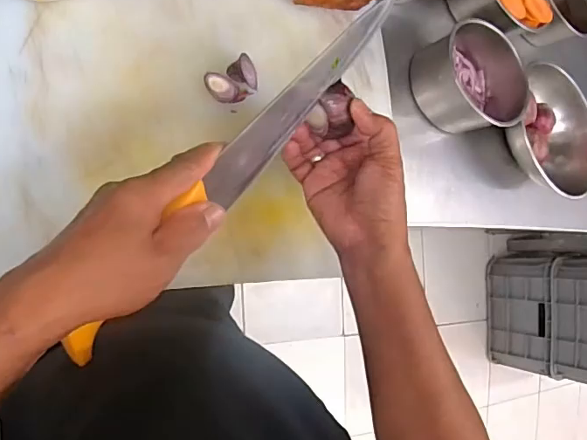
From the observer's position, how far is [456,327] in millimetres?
1708

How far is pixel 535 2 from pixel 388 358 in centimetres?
50.8

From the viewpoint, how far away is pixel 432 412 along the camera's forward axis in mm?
372

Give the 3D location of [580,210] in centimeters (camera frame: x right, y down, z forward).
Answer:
(42.2, -3.5, 70.9)

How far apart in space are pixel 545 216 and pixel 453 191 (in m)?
0.165

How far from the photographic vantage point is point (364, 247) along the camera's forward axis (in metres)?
0.410

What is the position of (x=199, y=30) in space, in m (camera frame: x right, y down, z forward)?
(-0.078, -0.178, 0.471)

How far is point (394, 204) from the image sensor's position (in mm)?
401

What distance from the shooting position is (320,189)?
443 millimetres

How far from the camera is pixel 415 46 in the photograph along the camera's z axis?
0.605 meters

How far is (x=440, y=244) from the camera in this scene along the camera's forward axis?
1.691 meters

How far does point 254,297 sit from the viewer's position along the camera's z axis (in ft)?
4.580

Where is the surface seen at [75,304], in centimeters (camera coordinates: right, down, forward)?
(-11.4, 4.3, 26.4)

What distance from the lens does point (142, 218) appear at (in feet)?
0.945
